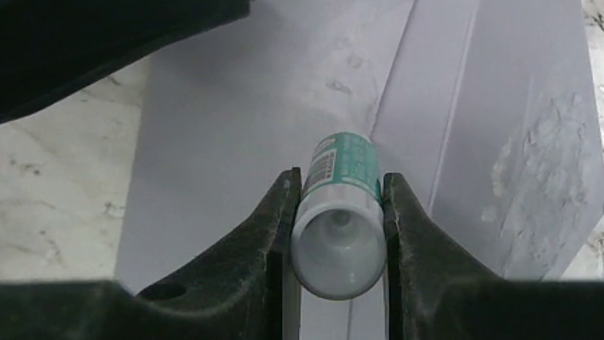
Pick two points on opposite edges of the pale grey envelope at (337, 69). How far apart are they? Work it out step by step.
Actual size ≈ 15.2 cm
Endpoints: (183, 43), (595, 113)
Apparent size = sqrt((595 - 183)^2 + (113 - 43)^2) = 418 px
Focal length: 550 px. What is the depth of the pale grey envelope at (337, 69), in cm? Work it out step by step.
Distance = focal length * actual size / apparent size = 550 * 15.2 / 418 = 20.0 cm
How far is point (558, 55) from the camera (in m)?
0.199
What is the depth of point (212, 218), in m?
0.205
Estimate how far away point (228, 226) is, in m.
0.205
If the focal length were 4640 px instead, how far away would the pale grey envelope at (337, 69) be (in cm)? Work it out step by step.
Distance = focal length * actual size / apparent size = 4640 * 15.2 / 418 = 168.7 cm
